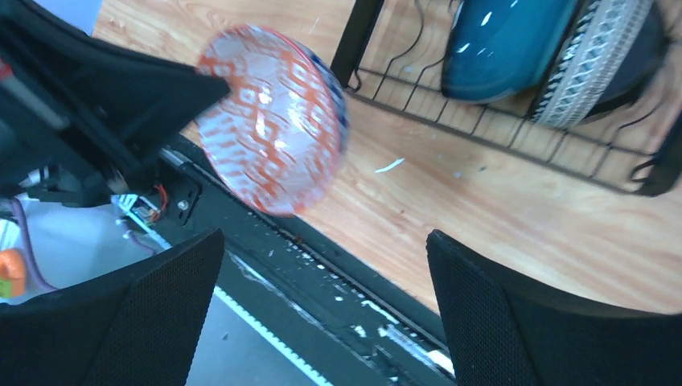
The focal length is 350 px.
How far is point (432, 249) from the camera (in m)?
0.140
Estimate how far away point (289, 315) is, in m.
0.436
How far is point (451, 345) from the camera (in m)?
0.117
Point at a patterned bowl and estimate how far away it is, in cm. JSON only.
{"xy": [273, 130], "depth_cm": 23.1}
